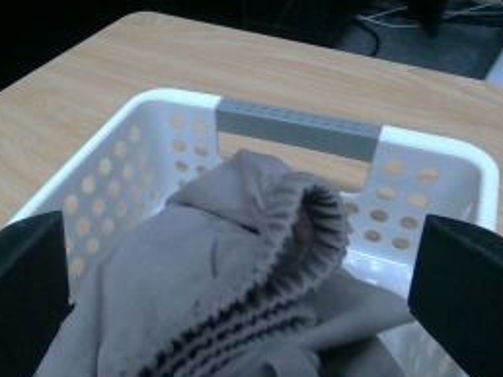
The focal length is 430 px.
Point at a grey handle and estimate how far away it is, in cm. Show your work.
Pixel: (312, 131)
Endpoints: (217, 114), (376, 144)
Span in the image = √((376 − 217)² + (144 − 114)²) = 162 px
Actual span ≈ 7.7 cm
Depth = focal length × actual span ÷ span in the image = 430 × 7.7 ÷ 162 = 20.4 cm
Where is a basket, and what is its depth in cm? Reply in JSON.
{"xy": [154, 147], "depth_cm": 24.3}
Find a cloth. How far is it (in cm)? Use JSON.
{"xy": [221, 299], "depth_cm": 13.3}
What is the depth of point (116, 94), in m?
0.377
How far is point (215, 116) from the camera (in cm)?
21.8
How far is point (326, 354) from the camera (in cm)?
14.6
